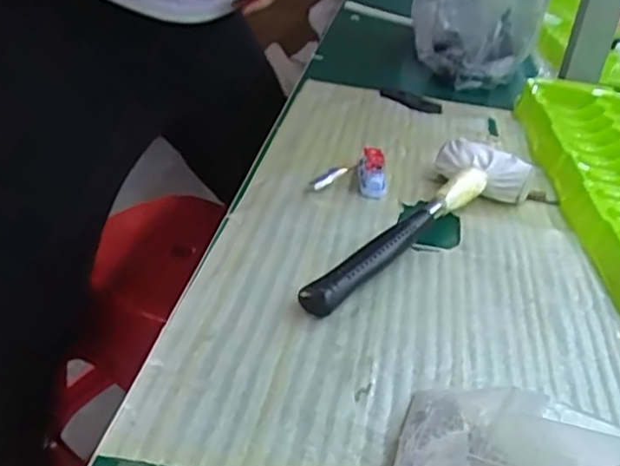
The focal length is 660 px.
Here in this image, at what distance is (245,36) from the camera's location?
3.150ft

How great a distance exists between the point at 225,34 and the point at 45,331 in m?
0.452

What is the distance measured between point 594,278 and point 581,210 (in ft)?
0.278

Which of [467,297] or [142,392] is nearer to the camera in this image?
[142,392]

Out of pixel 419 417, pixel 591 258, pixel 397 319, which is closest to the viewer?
pixel 419 417

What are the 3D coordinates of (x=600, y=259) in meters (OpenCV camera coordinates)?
(0.201, 0.019, 0.452)

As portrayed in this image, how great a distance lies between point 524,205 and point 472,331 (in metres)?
0.180

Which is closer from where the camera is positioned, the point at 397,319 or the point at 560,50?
the point at 397,319

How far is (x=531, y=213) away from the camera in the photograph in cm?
52.4

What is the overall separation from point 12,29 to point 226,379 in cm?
56.1

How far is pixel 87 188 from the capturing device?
81.7 centimetres

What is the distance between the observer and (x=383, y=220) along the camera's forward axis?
49.8 cm

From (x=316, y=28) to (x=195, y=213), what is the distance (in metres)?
1.360

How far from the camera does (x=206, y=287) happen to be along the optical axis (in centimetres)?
40.6

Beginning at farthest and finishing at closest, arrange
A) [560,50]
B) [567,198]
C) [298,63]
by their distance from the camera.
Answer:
[298,63], [560,50], [567,198]

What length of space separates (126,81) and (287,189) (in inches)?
13.23

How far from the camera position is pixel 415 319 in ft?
1.300

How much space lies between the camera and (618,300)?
42.1 cm

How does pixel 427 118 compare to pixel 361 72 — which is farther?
pixel 361 72

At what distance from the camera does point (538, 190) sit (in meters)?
0.546

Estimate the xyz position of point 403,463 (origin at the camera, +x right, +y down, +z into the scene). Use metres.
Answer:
(0.042, 0.104, 0.294)

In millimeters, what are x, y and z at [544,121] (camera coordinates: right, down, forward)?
(229, -109, 641)

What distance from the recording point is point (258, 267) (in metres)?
0.429
